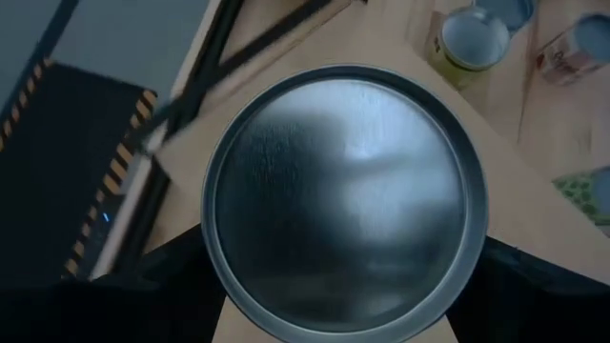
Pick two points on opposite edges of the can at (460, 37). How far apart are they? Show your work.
Physical span ≈ 6.4 cm
Opposite edges: (444, 21), (490, 67)
Span in the image = √((490 - 444)² + (67 - 21)²) = 65 px
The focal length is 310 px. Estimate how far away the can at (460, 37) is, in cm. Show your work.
Distance = focal length × physical span / span in the image = 310 × 6.4 / 65 = 30.5 cm
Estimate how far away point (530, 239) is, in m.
0.210
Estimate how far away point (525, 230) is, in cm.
21.1
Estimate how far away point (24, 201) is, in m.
1.125
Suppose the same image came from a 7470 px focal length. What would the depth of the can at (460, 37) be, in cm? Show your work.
Distance = focal length × physical span / span in the image = 7470 × 6.4 / 65 = 735.5 cm
